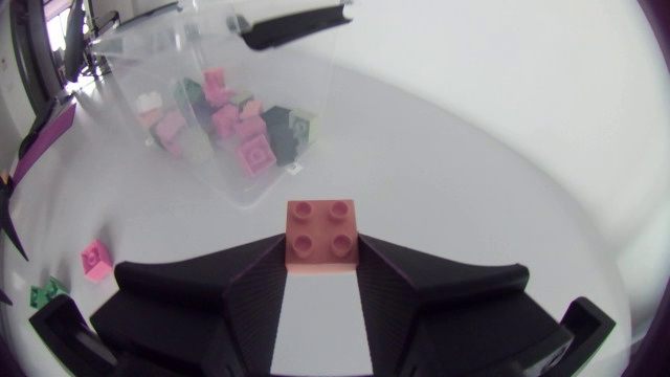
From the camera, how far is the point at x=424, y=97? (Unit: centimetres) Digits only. 39.0
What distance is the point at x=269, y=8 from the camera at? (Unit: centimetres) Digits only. 22.0
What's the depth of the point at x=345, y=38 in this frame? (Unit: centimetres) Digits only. 42.1
